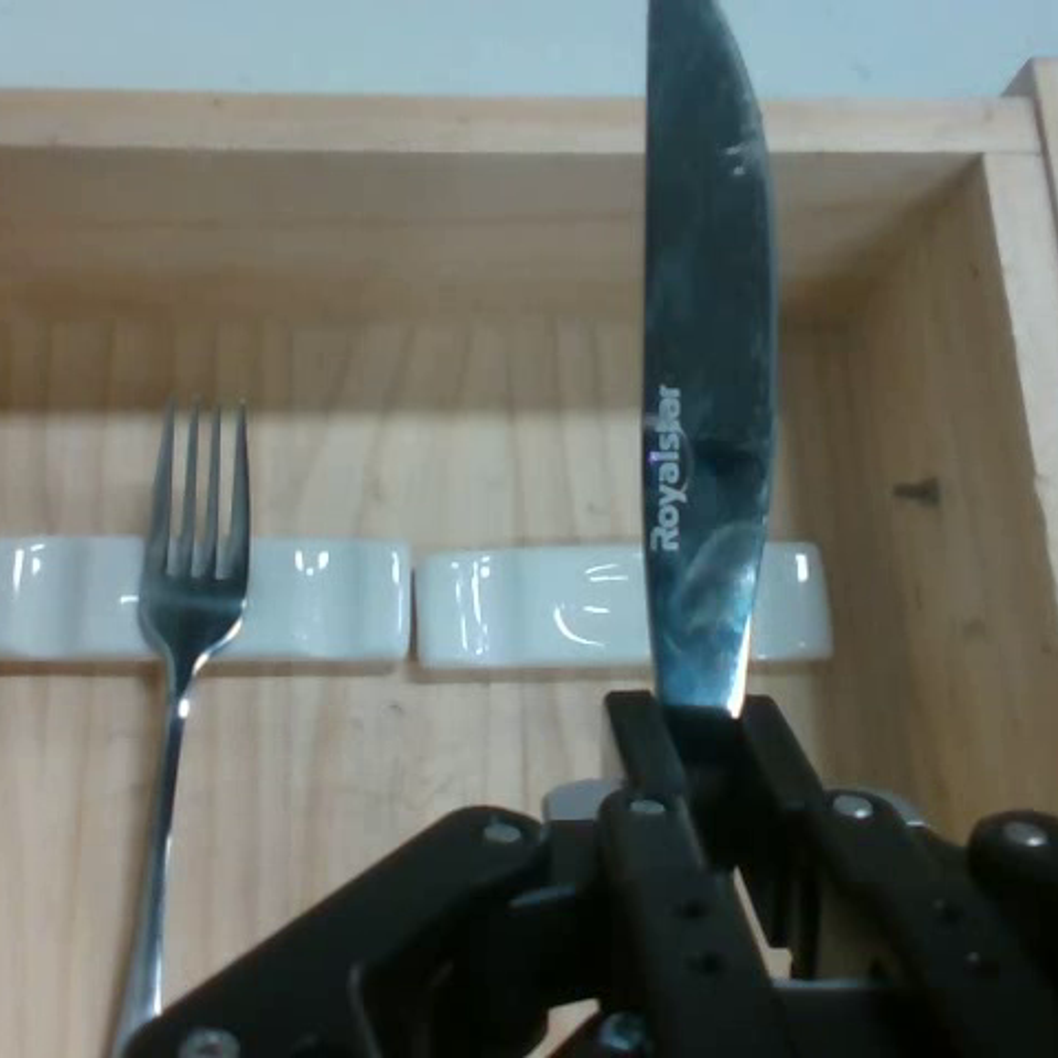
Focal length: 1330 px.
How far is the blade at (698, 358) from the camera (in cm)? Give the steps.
True span ≈ 1.7 cm
Edges: (644, 358), (774, 358)
Span in the image = 774 − 644 = 130 px
Depth = focal length × true span ÷ span in the image = 1330 × 1.7 ÷ 130 = 17.4 cm
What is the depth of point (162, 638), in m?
0.357
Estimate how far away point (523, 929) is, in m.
0.129
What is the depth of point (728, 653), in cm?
17.6
